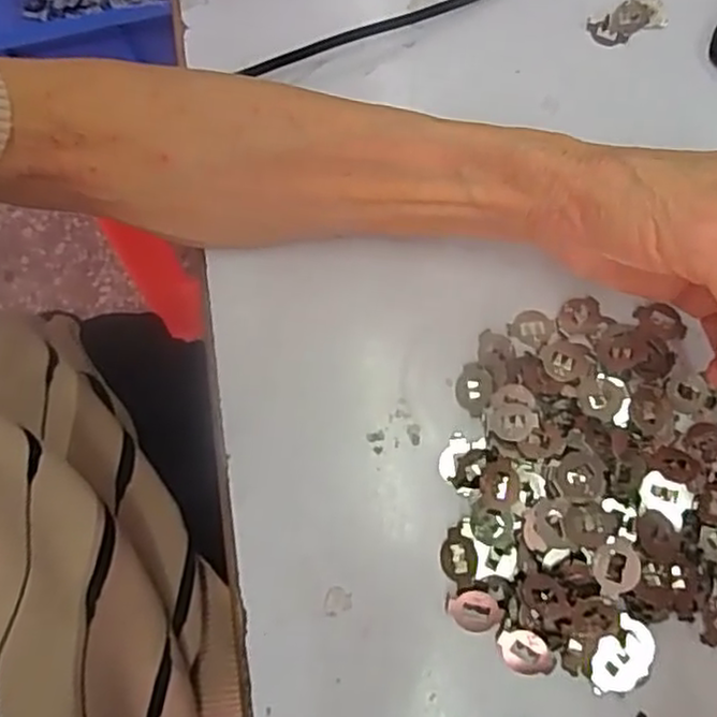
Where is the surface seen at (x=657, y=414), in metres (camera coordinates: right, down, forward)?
(0.120, 0.021, 0.282)

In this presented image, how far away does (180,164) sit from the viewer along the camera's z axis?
0.283 m

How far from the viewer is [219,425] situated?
0.302 m

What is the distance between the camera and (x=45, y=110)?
0.274 meters

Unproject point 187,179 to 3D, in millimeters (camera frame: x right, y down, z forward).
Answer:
(-67, -73, 286)

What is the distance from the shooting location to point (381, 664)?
27.6 centimetres

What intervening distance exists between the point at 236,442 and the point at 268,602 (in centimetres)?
6.0

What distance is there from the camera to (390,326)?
0.310 metres

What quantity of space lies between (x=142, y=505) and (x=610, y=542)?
10.08 inches

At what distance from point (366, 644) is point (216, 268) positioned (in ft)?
0.533

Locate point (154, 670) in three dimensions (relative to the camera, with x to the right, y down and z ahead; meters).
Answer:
(-0.099, 0.150, 0.392)

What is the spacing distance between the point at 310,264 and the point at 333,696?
0.549ft

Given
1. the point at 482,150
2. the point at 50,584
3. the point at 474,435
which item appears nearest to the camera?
the point at 482,150

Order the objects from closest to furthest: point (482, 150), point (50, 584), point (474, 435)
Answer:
1. point (482, 150)
2. point (474, 435)
3. point (50, 584)

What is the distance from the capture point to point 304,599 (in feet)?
0.927

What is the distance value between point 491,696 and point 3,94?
27.9 cm

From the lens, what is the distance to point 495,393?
0.293 metres

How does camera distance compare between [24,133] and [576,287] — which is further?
[576,287]

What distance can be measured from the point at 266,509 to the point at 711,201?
0.196m

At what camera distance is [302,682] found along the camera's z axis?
0.276 meters

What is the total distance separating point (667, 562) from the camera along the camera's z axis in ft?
0.864

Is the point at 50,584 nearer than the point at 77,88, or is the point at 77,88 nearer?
the point at 77,88

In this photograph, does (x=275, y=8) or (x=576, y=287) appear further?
(x=275, y=8)
